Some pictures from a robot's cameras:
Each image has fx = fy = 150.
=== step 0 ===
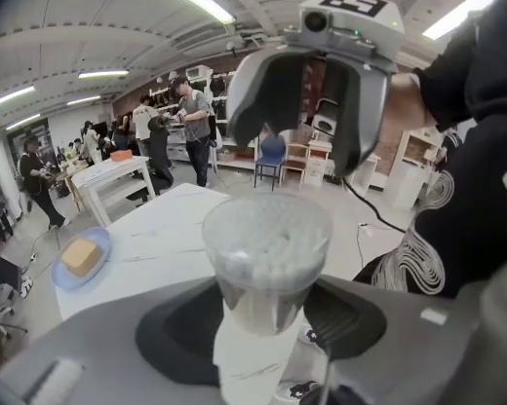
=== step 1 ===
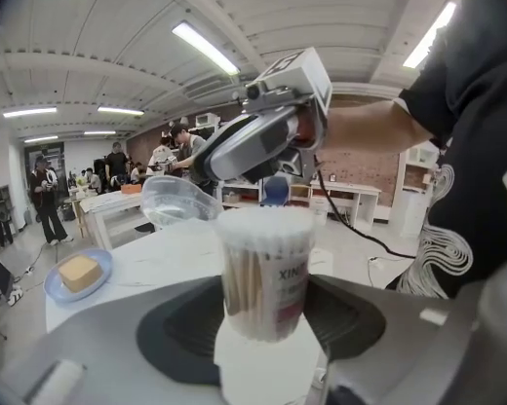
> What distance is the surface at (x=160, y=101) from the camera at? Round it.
Looks like 3.3 m.
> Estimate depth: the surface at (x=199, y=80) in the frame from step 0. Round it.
It's 2.3 m away.
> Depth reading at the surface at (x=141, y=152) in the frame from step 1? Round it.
Approximately 5.1 m.
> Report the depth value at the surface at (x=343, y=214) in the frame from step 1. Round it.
Somewhere near 2.7 m.
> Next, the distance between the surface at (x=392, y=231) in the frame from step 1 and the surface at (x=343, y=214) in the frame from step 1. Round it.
Approximately 1.1 m.
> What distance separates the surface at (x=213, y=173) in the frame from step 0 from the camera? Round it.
The depth is 2.9 m.
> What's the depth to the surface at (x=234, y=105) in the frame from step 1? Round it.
Depth: 3.2 m.
